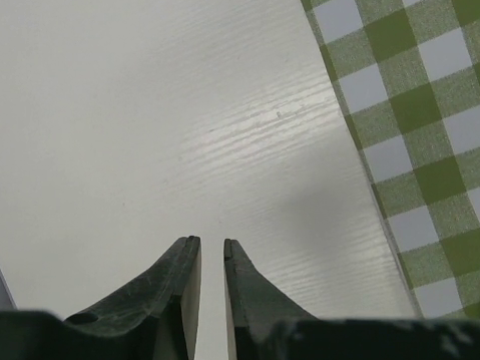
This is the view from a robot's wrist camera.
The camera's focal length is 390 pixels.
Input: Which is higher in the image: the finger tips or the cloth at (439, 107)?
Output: the cloth at (439, 107)
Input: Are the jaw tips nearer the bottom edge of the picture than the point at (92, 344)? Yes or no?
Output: no
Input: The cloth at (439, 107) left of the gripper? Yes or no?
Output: no
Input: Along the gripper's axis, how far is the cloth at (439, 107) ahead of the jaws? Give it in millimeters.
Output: ~116 millimeters
